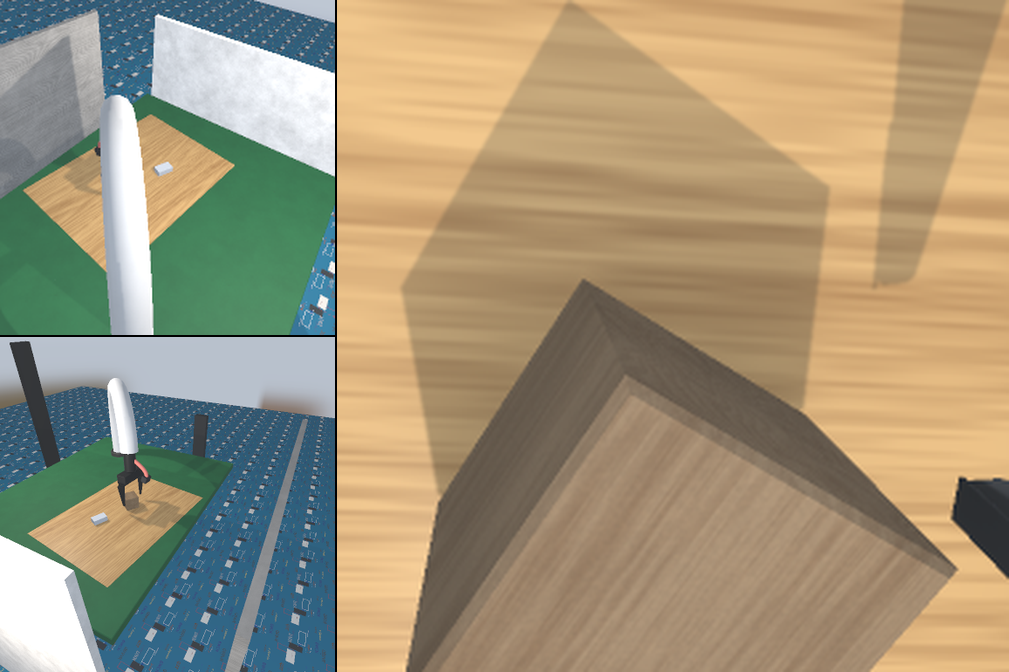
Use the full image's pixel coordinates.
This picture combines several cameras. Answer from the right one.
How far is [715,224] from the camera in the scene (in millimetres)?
123

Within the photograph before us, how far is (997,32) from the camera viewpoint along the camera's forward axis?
0.406 feet

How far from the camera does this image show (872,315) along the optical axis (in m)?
0.134

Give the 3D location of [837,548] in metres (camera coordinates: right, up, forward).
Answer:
(0.019, -0.025, 0.086)

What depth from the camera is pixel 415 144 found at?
0.354 feet

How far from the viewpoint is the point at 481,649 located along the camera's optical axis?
8.0 cm

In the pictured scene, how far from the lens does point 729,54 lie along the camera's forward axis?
115 mm

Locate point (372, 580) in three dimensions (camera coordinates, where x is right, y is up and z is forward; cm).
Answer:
(-5.8, -4.7, 12.9)

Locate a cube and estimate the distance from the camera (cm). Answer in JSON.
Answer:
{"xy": [656, 572], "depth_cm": 8.2}

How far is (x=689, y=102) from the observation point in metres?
0.116

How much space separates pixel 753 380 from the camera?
0.133m
